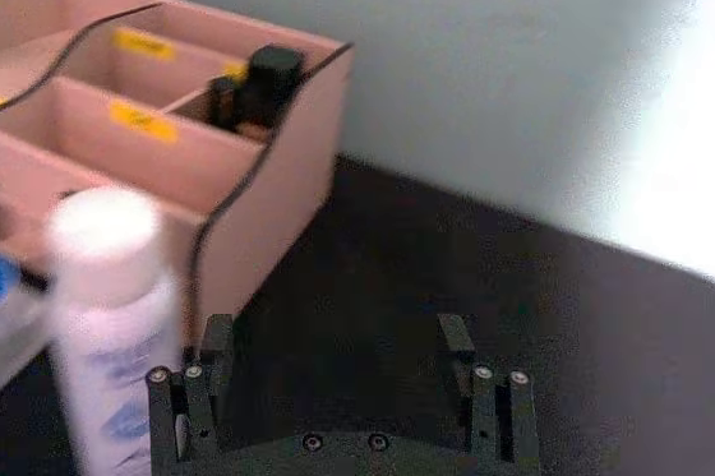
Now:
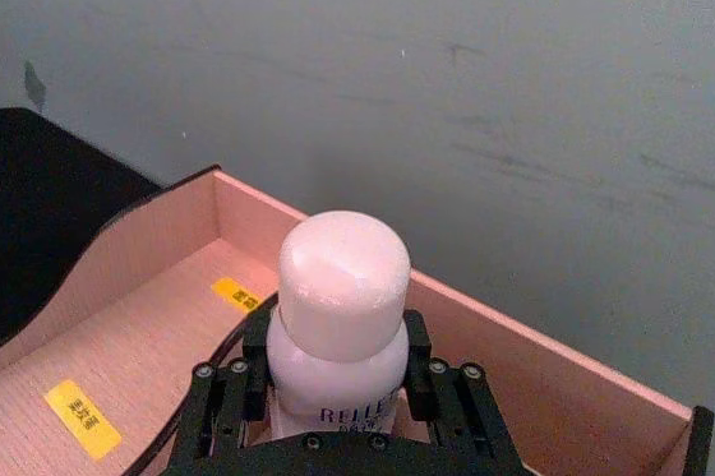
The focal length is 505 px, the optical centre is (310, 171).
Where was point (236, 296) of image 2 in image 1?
hidden
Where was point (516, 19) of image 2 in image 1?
out of view
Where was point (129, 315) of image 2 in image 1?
out of view
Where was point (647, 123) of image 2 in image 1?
out of view
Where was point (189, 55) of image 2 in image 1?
out of view
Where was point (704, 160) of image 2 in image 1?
out of view
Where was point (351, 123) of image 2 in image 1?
out of view
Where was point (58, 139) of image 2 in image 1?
out of view
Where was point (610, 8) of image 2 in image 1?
out of view
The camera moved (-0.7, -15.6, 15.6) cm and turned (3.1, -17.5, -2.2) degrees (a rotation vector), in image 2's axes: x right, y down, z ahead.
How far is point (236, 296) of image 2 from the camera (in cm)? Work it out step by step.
Same point in image 1: hidden, so can't triangulate
Estimated depth ≈ 30.8 cm
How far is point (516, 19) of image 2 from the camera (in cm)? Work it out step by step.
Same point in image 1: out of view, so can't triangulate
Estimated depth ≈ 25.8 cm
